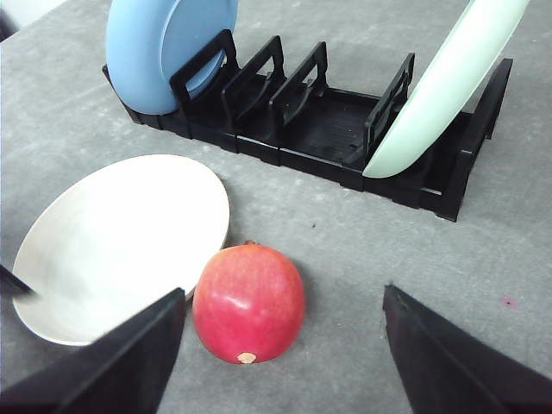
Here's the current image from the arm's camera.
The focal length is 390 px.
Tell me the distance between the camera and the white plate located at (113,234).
About 39 centimeters from the camera.
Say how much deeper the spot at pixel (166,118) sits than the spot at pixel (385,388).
The gap is 20 centimeters.
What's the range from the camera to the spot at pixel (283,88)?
It's roughly 35 centimeters from the lens.
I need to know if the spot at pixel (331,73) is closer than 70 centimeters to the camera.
yes
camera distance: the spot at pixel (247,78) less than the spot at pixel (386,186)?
no
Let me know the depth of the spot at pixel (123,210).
Roughly 41 centimeters from the viewpoint.
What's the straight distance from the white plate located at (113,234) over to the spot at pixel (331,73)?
I'd say 31 centimeters.
